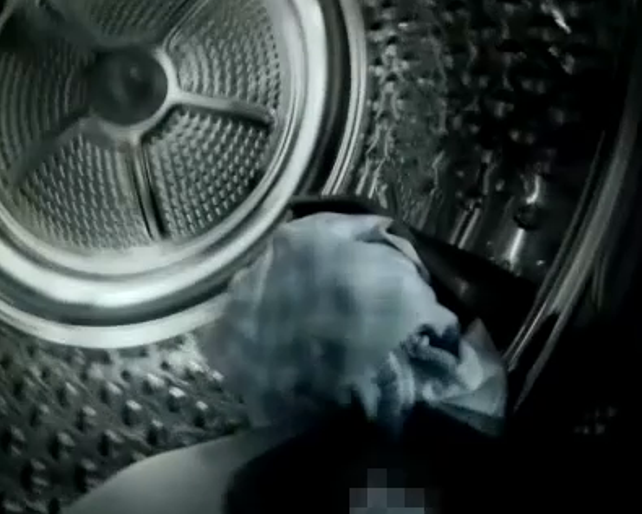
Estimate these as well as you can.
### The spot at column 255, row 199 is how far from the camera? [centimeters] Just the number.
33.5

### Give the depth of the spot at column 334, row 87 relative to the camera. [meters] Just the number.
0.312

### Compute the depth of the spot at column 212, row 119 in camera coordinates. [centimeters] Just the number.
28.0

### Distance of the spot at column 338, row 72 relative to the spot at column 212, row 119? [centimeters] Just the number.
17.6

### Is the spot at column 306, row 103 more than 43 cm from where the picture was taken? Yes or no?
No

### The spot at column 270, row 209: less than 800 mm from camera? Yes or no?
Yes

